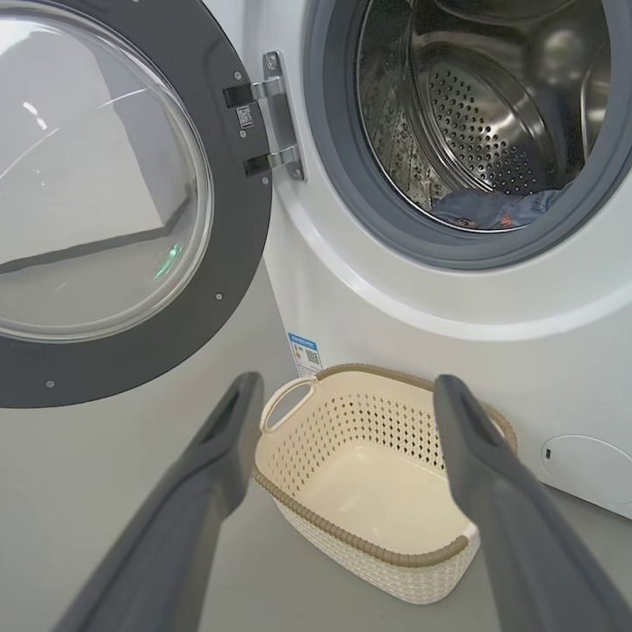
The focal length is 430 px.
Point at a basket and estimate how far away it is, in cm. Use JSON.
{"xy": [348, 470], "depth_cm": 59.3}
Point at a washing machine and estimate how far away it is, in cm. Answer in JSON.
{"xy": [500, 152], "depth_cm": 62.9}
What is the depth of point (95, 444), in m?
0.714
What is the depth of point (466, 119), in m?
0.629
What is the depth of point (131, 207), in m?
0.403
